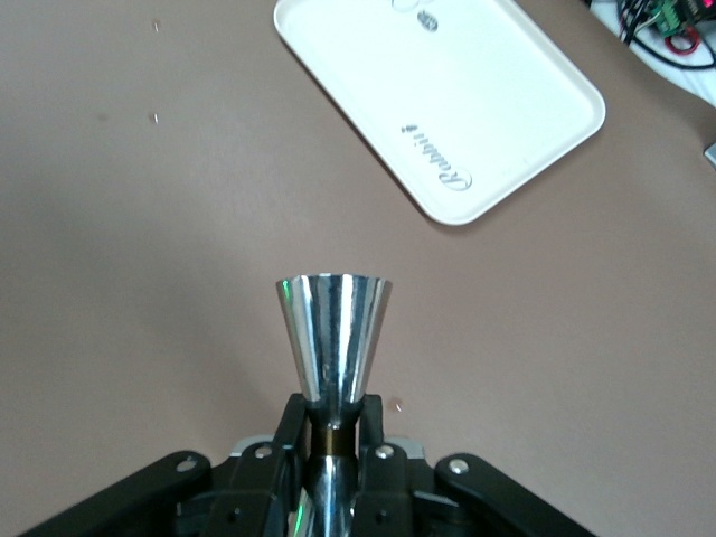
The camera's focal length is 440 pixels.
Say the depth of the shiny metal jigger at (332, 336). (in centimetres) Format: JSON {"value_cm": 13.8}
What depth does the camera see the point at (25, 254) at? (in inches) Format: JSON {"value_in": 15.2}
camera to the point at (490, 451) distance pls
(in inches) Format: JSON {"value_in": 14.0}
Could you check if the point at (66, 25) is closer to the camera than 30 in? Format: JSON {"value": true}
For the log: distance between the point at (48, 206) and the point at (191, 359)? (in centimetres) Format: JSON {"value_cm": 20.1}
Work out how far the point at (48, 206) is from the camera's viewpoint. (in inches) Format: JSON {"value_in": 15.6}
